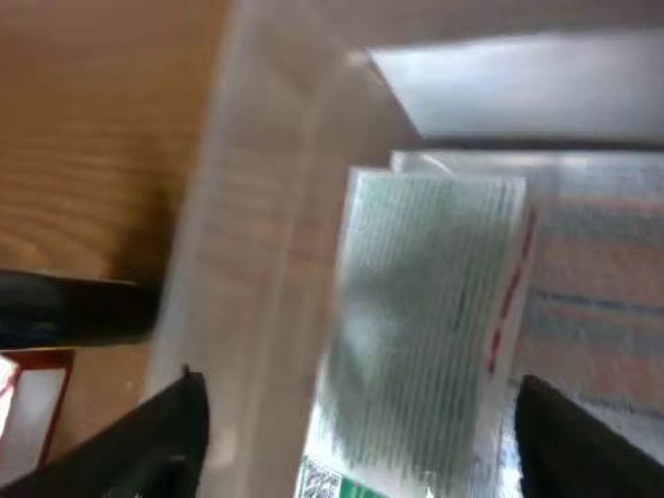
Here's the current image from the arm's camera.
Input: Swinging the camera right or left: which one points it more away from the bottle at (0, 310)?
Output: right
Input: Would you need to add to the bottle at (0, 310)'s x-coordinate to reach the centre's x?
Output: yes
